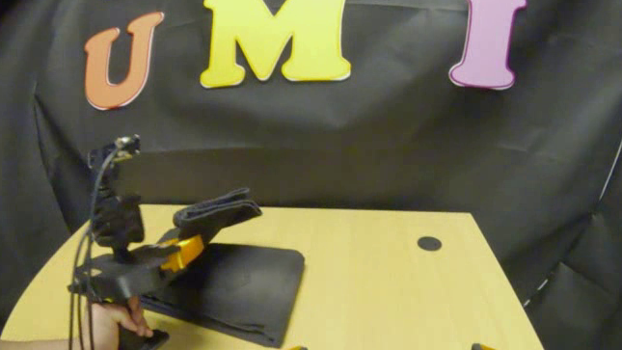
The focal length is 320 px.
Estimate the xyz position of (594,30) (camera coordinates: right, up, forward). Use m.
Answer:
(0.656, 0.487, 0.451)

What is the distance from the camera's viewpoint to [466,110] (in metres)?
0.62

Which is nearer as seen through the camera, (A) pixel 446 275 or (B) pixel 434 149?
(A) pixel 446 275

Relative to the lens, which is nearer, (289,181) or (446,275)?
(446,275)

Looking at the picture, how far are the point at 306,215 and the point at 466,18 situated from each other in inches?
25.22

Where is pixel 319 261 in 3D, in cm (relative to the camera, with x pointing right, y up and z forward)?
(1.2, -18.0, 55.0)

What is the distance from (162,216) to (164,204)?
0.217ft

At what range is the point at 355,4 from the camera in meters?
0.58

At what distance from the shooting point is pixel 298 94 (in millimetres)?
679

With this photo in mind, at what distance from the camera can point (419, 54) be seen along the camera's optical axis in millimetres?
599

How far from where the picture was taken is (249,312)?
41.7cm

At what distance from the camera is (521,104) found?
1.947 feet

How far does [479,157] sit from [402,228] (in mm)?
277

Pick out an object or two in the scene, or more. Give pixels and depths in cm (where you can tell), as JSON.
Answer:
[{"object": "folded jeans", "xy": [233, 286], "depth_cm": 47.4}, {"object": "cuffs", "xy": [216, 211]}]

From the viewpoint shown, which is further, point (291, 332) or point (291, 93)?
point (291, 93)

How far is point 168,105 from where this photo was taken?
0.73 m

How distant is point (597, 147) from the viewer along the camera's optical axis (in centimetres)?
55.8

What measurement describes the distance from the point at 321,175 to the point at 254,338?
0.46m
